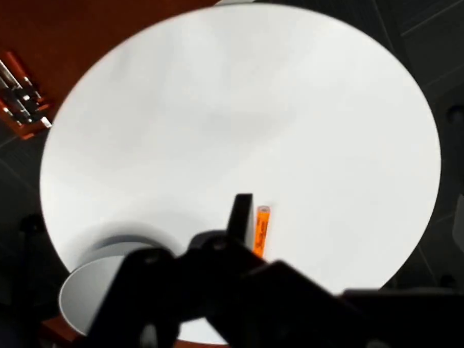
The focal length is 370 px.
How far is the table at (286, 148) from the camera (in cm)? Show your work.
Actual size ≈ 56.2 cm
Endpoints: (39, 185), (435, 126)
Apparent size = √((435 − 39)² + (185 − 126)²) = 400 px
Distance = focal length × actual size / apparent size = 370 × 56.2 / 400 = 52.0 cm
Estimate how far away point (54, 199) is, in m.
0.517
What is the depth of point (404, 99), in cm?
53.0
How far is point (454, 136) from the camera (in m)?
1.529
